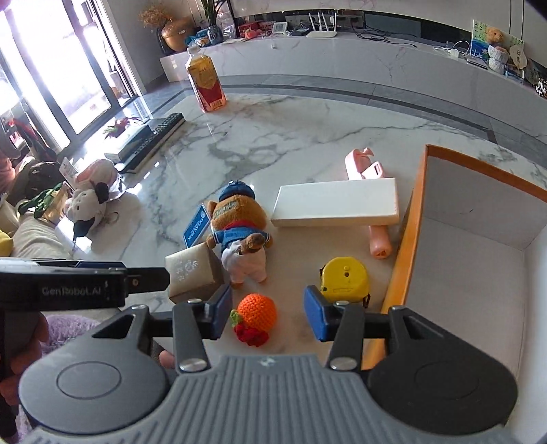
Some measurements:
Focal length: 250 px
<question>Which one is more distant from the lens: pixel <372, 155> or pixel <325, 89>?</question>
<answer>Pixel <325, 89> lies farther out.</answer>
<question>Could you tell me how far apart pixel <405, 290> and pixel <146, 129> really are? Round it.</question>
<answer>roughly 64 cm</answer>
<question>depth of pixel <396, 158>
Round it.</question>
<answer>It's about 38 cm away.</answer>
